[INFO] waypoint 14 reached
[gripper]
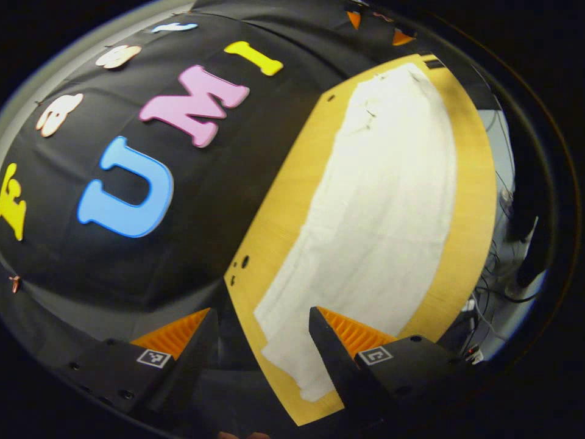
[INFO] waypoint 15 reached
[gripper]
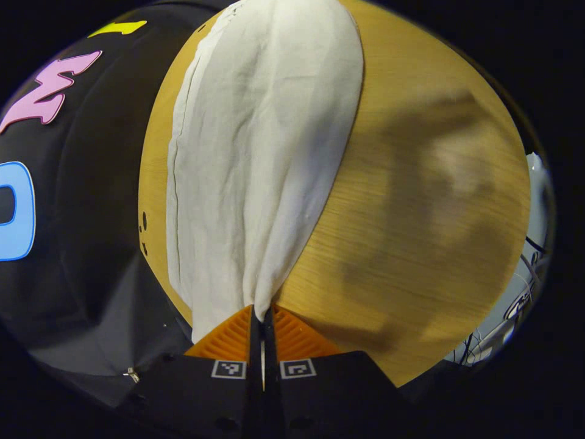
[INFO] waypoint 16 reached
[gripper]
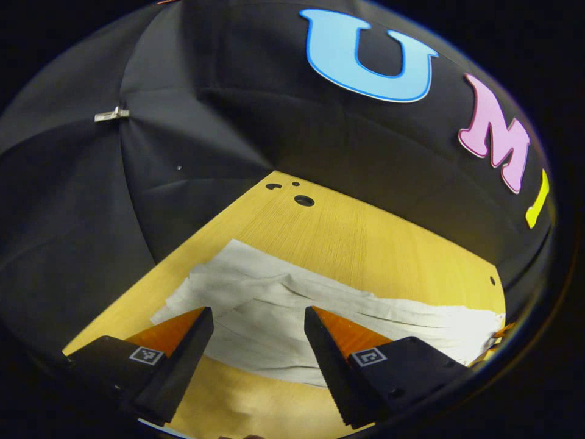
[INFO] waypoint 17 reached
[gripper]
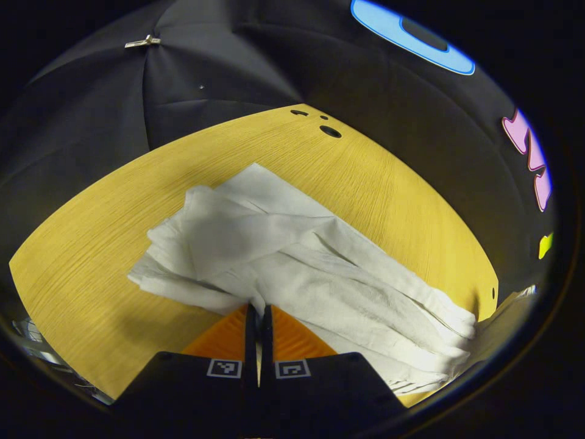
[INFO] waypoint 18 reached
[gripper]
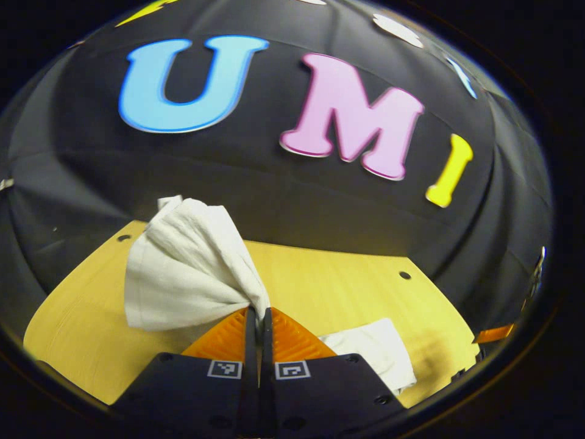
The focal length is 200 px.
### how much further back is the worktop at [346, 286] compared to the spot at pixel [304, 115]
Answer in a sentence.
The extra depth of the worktop at [346, 286] over the spot at pixel [304, 115] is 5.0 inches.

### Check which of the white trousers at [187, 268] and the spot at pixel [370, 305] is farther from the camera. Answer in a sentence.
Out of the white trousers at [187, 268] and the spot at pixel [370, 305], the one further from the camera is the spot at pixel [370, 305].

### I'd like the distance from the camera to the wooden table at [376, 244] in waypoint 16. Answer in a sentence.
The distance between the lens and the wooden table at [376, 244] in waypoint 16 is 15.3 inches.

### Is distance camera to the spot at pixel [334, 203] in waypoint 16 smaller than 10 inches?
No

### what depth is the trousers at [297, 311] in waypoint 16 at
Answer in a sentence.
Looking through the camera, the trousers at [297, 311] in waypoint 16 is about 8.6 inches away.

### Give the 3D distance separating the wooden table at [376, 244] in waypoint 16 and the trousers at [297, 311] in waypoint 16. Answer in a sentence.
As the crow flies, the wooden table at [376, 244] in waypoint 16 to the trousers at [297, 311] in waypoint 16 is 9.9 inches.

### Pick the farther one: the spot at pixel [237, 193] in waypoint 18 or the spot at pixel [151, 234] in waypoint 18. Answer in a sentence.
Between the spot at pixel [237, 193] in waypoint 18 and the spot at pixel [151, 234] in waypoint 18, the more distant from the lens is the spot at pixel [237, 193] in waypoint 18.

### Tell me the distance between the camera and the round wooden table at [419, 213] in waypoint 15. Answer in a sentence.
The round wooden table at [419, 213] in waypoint 15 is at a depth of 3.1 inches.

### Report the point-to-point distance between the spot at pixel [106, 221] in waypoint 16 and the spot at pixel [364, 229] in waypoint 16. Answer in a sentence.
The actual distance between the spot at pixel [106, 221] in waypoint 16 and the spot at pixel [364, 229] in waypoint 16 is close to 27.4 inches.

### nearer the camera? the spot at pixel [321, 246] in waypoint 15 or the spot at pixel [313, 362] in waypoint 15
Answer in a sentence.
Checking the spot at pixel [321, 246] in waypoint 15 against the spot at pixel [313, 362] in waypoint 15, the one with less depth is the spot at pixel [313, 362] in waypoint 15.

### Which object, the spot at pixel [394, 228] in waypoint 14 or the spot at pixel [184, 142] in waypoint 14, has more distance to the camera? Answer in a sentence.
For the spot at pixel [394, 228] in waypoint 14 versus the spot at pixel [184, 142] in waypoint 14, the deeper object is the spot at pixel [184, 142] in waypoint 14.

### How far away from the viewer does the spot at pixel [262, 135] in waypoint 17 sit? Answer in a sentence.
From the lens, the spot at pixel [262, 135] in waypoint 17 is about 11.0 inches away.

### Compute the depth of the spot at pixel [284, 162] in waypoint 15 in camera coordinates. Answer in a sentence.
The spot at pixel [284, 162] in waypoint 15 lies at roughly 4.5 inches from the camera.

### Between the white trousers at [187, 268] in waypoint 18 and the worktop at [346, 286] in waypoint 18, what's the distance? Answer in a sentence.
Measured point to point, the white trousers at [187, 268] in waypoint 18 and the worktop at [346, 286] in waypoint 18 are 17.7 inches apart.

